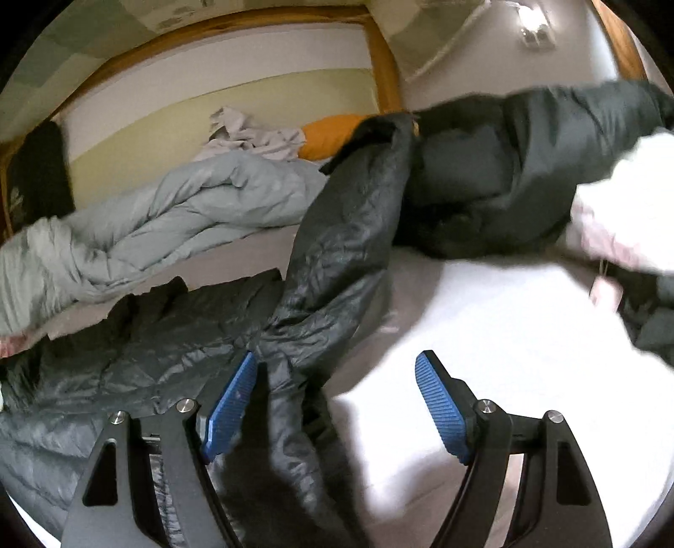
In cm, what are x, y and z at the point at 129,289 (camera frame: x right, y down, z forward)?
(-51.5, 1.2, 49.2)

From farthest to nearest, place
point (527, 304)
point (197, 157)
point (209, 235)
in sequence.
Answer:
point (197, 157) → point (209, 235) → point (527, 304)

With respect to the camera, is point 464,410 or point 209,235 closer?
point 464,410

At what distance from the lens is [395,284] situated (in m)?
0.308

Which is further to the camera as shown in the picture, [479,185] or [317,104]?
[317,104]

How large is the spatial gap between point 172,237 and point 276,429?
0.644m

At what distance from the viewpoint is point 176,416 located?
0.062m

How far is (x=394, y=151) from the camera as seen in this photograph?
0.559 ft

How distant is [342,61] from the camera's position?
81.8cm

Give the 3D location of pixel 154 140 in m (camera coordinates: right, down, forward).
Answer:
(-0.727, -0.576, 0.724)

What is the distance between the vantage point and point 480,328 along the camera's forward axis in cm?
21.1

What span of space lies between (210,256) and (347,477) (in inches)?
22.53

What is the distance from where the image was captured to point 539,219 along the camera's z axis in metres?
0.220

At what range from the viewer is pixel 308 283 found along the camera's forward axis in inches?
6.62

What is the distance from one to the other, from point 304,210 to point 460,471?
0.632 meters

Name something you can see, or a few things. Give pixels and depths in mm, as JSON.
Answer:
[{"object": "crumpled light cloth", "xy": [249, 135], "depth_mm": 723}, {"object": "jacket", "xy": [337, 270], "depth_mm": 165}, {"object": "pale yellow wall", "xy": [169, 110], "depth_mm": 694}, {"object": "orange pillow", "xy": [333, 131], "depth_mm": 782}, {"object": "pale grey-blue duvet", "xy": [169, 219], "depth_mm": 568}, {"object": "white sheet", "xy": [485, 329], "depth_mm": 208}]

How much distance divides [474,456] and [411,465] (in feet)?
0.304

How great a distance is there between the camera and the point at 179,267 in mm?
549
